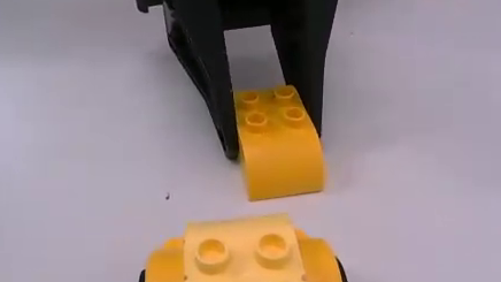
To end up at the black wheel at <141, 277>, should the studded yellow block at <282, 160> be nudged left or right? Answer: left
Where is the studded yellow block at <282, 160> vertically in the frame compared to the black wheel, up or down? Answer: up
Considering only width, is the studded yellow block at <282, 160> narrow enough to pass between fingers opened to 79 millimeters? Answer: yes
